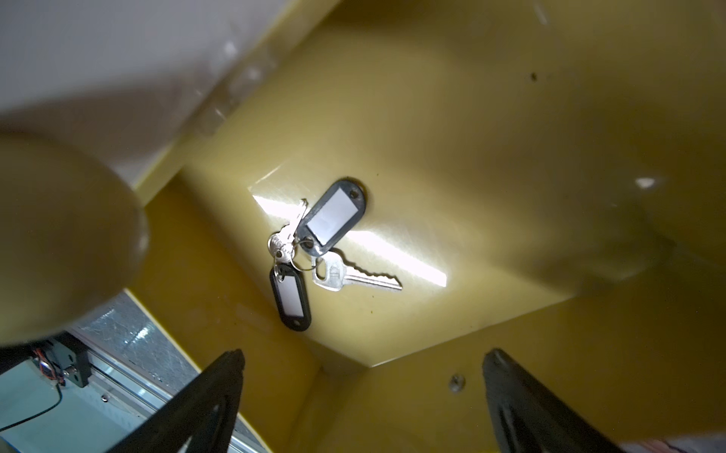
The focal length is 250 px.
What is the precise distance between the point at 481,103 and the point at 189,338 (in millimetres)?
170

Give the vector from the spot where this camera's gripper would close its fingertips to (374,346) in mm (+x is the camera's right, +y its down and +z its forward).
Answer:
(10, 25, 69)

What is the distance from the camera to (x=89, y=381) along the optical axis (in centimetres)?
32.3

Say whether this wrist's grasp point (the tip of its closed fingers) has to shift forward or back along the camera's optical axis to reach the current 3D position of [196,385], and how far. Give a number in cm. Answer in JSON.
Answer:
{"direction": "back", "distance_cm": 1.8}

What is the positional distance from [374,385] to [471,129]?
0.147 metres

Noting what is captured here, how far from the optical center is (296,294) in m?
0.166

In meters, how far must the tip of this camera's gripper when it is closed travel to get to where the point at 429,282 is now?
0.060

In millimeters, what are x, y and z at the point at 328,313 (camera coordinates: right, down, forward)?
(-20, 56, 166)

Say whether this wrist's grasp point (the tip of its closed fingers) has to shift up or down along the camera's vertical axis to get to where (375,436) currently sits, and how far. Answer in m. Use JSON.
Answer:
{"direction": "down", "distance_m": 0.055}

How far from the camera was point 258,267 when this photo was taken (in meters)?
0.169

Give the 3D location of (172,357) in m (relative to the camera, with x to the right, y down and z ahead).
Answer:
(-0.181, 0.124, 0.248)

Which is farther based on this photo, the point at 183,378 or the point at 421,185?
the point at 183,378

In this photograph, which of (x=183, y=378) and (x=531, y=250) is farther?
(x=183, y=378)

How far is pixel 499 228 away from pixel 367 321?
0.091 metres

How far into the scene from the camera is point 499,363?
0.278 ft

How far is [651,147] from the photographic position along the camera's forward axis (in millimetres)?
92

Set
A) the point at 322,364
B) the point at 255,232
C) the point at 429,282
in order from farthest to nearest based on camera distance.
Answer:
1. the point at 322,364
2. the point at 255,232
3. the point at 429,282

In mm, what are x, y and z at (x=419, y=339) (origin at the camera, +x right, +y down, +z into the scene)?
(36, 66, 152)

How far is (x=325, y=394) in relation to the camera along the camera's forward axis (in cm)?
17.2

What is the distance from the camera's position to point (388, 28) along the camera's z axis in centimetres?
10.2

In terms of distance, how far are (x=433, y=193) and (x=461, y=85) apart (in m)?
0.043

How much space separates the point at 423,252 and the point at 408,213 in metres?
0.021

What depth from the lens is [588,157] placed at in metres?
0.099

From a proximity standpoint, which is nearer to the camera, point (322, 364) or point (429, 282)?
point (429, 282)

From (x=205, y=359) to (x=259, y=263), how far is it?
5.7cm

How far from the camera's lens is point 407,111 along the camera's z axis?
112 millimetres

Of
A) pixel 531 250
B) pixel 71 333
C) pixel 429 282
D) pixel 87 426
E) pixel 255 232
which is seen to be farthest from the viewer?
pixel 87 426
